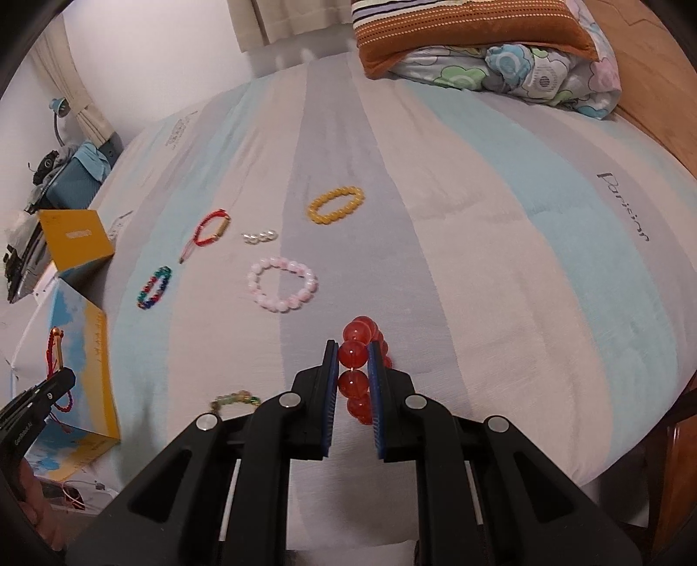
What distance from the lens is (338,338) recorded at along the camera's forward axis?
231 mm

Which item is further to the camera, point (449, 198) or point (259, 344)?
point (449, 198)

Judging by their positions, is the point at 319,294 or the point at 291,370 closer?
the point at 291,370

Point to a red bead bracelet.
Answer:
[360, 375]

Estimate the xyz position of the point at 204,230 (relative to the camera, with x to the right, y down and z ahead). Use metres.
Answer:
(-0.227, -0.080, 0.353)

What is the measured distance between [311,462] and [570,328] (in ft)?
0.842

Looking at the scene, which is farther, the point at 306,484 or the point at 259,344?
the point at 259,344

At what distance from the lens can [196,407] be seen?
0.213 meters

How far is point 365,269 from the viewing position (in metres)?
0.265

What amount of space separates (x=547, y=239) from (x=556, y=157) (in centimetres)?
21.0

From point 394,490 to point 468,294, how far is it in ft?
0.590

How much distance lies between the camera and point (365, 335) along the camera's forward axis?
126 millimetres

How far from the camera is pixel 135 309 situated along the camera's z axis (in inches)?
11.68

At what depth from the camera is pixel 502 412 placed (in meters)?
0.172

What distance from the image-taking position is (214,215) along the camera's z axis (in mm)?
365

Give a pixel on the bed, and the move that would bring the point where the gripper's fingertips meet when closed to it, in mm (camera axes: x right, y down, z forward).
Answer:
(501, 261), offset (146, -59, 112)

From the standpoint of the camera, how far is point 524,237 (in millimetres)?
250

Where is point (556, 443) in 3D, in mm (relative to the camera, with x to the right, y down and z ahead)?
(164, 130, 144)

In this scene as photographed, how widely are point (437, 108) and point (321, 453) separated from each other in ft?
2.041
